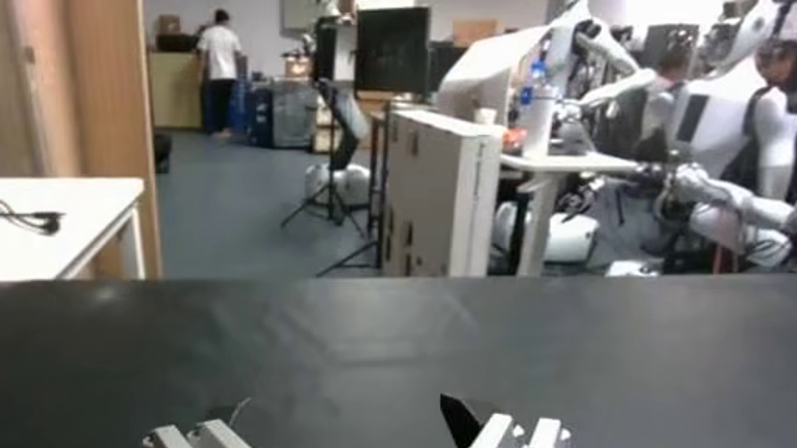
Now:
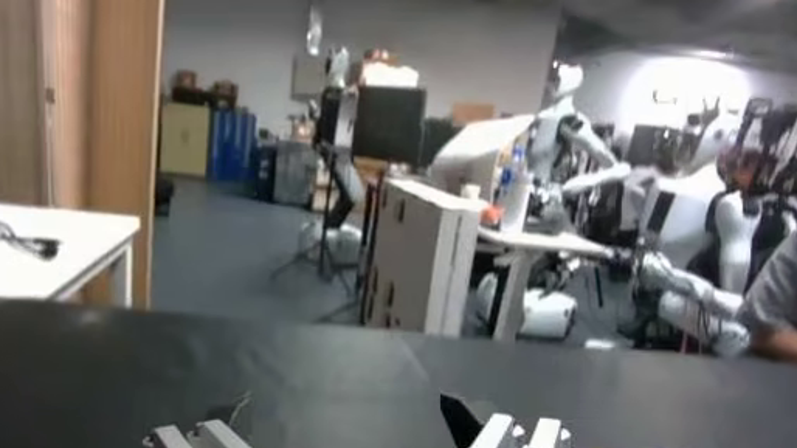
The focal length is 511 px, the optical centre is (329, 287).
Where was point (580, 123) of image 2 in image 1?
[597, 28]
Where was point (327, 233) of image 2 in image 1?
[335, 174]
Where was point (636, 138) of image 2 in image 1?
[650, 41]
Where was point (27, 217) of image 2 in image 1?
[23, 191]
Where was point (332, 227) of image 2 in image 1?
[339, 167]
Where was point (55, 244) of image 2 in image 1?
[56, 217]
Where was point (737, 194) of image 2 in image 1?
[776, 90]
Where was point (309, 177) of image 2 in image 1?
[309, 117]
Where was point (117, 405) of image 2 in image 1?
[145, 393]
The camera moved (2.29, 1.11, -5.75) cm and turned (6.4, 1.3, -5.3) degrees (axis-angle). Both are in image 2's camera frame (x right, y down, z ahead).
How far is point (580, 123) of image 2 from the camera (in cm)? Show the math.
Same point in image 1: (597, 28)
Lens distortion: small
Without the rotation = (597, 28) rotated by (-6.4, -1.3, 5.3) degrees = (590, 122)
Parallax in x = 590 - 580 = 10 px
Pixels from centre = 590 - 329 = 261 px
Depth = (focal length * move right - pixels from centre * move ahead) / parallax = (511 * 2.29 - 261 * (-5.75)) / 10 = (1170.19 - (-1500.75)) / 10 = 2670.94 / 10 = 267.1 cm
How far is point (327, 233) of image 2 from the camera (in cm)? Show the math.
Same point in image 1: (335, 174)
Lens distortion: small
Without the rotation = (335, 174) rotated by (-6.4, -1.3, 5.3) degrees = (331, 233)
Parallax in x = 331 - 327 = 4 px, too small to triangulate
Depth ≈ 387.8 cm
